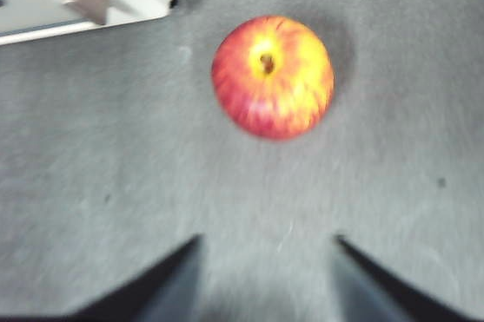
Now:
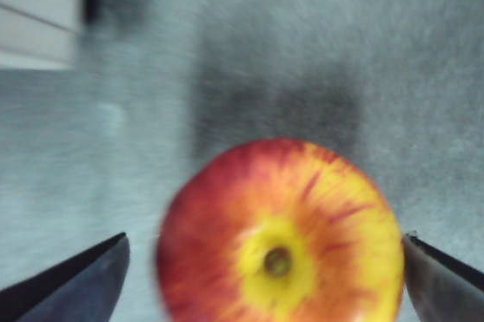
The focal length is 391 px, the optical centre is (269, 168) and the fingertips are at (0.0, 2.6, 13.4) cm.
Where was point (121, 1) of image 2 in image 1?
out of view
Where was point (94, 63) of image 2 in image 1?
[175, 27]
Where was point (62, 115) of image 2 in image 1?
[159, 56]
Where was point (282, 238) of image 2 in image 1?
[269, 48]
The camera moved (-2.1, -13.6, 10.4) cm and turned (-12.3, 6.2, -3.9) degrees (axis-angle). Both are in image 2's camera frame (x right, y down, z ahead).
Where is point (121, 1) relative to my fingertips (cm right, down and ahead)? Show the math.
Same point in image 1: out of view, so can't triangulate
Estimated depth ≈ 16.4 cm
Right of the camera = (x - centre x) × depth / focal length = (121 - 269) × 16.4 / 391 = -6.2 cm
Down from the camera = (y - centre y) × depth / focal length = (1 - 168) × 16.4 / 391 = -7.0 cm
From the fingertips = (right, down, depth) - fingertips = (-6.2, -7.0, 16.4) - (0.0, 2.6, 13.4) = (-6.2, -9.6, 3.0) cm
Is that point where the fingertips would close? no
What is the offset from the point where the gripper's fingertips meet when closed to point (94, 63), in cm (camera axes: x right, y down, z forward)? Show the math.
Same point in image 1: (175, 27)
Lens distortion: small
Without the rotation = (175, 27) rotated by (12.3, -6.2, 3.9) degrees = (130, -94)
Disparity in y = -94 - 63 = -157 px
Pixels from centre = -94 - 168 = -262 px
Depth = (focal length × move down - pixels from centre × move ahead) / disparity = (391 × (-13.6) - (-262) × 10.4) / (-157) = (-5317.6 - (-2724.8)) / (-157) = -2592.8 / (-157) = 16.5 cm
Right of the camera = (x - centre x) × depth / focal length = (94 - 269) × 16.5 / 391 = -7.4 cm
Down from the camera = (y - centre y) × depth / focal length = (63 - 168) × 16.5 / 391 = -4.4 cm
From the fingertips = (right, down, depth) - fingertips = (-7.4, -4.4, 16.5) - (0.0, 2.6, 13.4) = (-7.4, -7.0, 3.1) cm
Is that point where the fingertips would close? no
